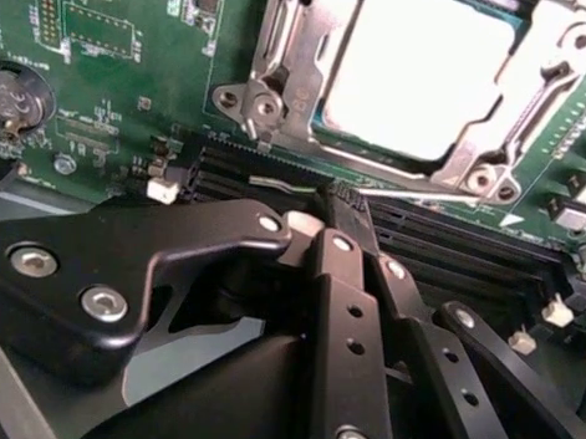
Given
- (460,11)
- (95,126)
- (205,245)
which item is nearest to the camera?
(205,245)

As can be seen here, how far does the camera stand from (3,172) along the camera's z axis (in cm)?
17.9

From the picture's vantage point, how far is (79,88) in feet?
0.518

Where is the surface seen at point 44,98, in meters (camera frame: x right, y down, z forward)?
(-0.079, -0.038, 0.158)

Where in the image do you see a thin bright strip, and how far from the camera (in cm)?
(283, 182), 16.6 cm

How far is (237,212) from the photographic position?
0.361 ft

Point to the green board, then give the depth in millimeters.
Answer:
(112, 32), 144 millimeters

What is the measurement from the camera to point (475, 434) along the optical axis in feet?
0.243

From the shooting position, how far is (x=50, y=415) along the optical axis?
2.49 inches

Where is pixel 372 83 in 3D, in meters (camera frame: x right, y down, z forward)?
(0.021, -0.036, 0.134)

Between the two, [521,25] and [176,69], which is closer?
[521,25]

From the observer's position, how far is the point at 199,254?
9.4 centimetres

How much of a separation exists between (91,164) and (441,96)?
12.1 centimetres

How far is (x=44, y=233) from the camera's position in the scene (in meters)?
0.079

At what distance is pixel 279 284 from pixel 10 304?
56 millimetres

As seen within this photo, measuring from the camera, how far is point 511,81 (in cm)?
13.0

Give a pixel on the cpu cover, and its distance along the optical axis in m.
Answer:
(275, 56), 0.134 m

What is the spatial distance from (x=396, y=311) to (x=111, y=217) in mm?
62

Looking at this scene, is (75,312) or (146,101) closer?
(75,312)
